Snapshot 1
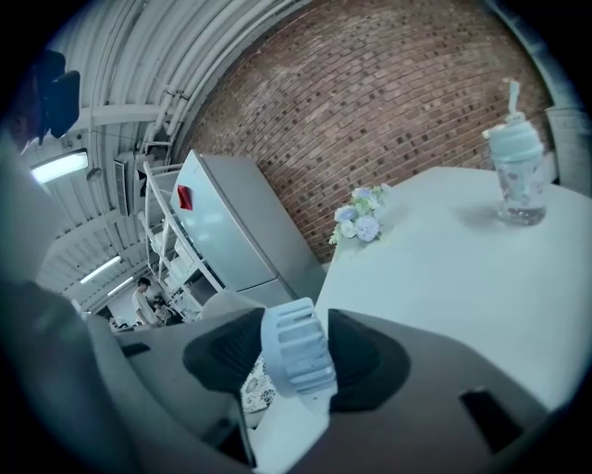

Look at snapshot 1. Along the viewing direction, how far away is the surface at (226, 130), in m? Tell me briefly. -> About 1.088 m.
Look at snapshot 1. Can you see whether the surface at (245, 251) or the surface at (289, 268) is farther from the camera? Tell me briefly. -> The surface at (289, 268) is further.
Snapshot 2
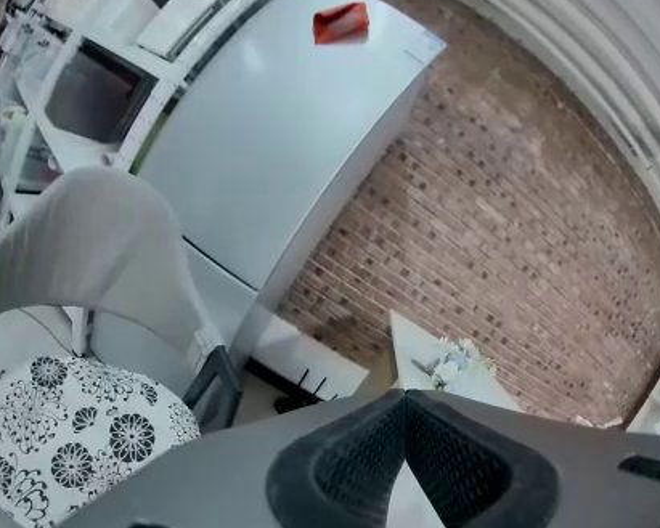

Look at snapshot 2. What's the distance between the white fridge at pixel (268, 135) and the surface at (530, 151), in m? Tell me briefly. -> About 1.351 m.
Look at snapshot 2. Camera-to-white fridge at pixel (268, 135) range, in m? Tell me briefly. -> Close to 0.589 m.
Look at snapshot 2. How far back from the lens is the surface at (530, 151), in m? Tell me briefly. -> Its depth is about 0.982 m.
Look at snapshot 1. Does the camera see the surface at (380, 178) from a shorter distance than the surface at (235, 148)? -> Yes.
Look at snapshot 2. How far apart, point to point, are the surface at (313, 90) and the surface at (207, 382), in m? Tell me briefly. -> Best guess: 0.704 m.
